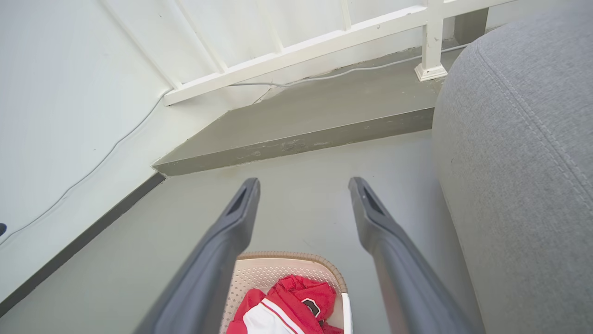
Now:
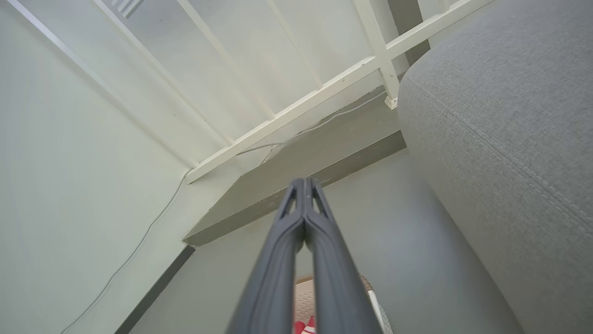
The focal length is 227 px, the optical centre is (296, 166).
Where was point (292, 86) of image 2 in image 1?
[312, 18]
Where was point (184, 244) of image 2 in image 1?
[154, 170]
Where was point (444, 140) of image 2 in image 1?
[508, 157]
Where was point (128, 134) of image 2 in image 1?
[98, 26]
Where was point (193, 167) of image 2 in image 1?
[175, 87]
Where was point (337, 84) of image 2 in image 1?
[370, 31]
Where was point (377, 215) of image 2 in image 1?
hidden
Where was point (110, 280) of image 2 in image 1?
[67, 191]
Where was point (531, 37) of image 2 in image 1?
out of view
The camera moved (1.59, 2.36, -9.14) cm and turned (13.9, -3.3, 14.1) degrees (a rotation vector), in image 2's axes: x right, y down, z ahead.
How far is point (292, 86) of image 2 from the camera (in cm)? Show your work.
Match in image 1: (312, 18)
Lens distortion: small
Corrected for the turn = (312, 18) rotated by (-13.9, 3.3, -14.1) degrees = (296, 85)
Parallax in x = 296 - 292 = 4 px, too small to triangulate
Depth by eye: about 94.5 cm
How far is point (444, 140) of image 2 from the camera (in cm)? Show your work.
Match in image 1: (508, 157)
Lens distortion: too large to triangulate
Depth by eye: about 28.1 cm
